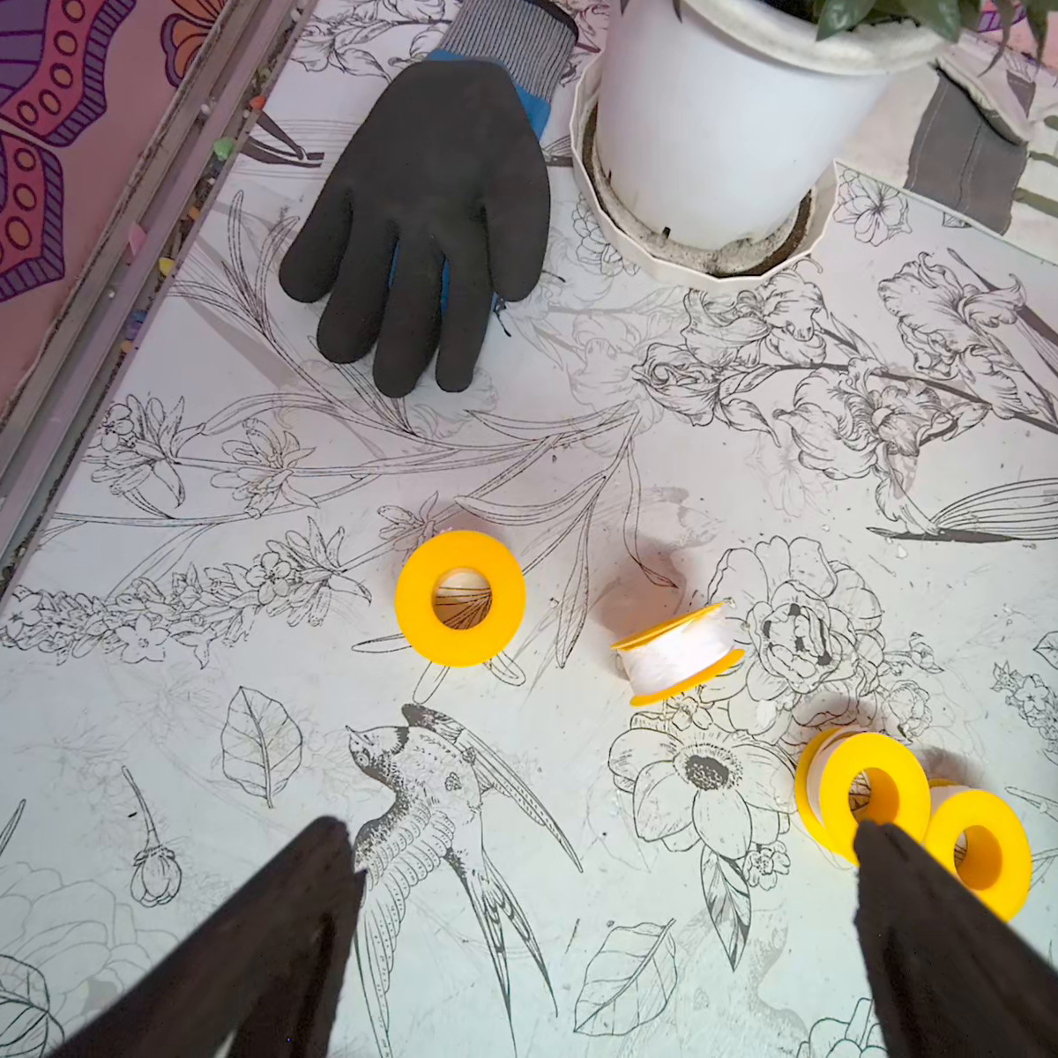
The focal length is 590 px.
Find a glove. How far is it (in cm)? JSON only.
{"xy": [422, 233], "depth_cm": 30.5}
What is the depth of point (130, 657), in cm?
26.8
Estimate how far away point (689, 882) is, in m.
0.288
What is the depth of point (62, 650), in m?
0.264
